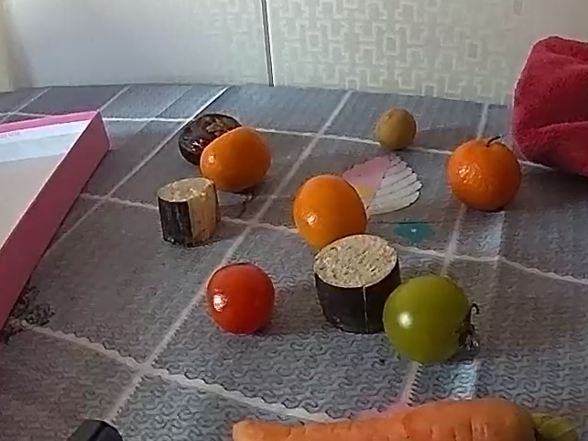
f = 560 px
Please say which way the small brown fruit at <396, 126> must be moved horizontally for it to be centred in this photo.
left
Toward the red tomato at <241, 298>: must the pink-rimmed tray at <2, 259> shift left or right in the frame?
right
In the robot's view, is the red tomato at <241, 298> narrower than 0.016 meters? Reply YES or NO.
NO
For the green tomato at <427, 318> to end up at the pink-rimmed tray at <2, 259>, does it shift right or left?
left
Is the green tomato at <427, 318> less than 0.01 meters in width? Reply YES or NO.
NO
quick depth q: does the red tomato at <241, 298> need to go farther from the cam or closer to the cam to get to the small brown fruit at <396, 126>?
farther
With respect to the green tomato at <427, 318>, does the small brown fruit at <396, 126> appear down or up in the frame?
up
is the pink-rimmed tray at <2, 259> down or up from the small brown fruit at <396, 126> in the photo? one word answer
down
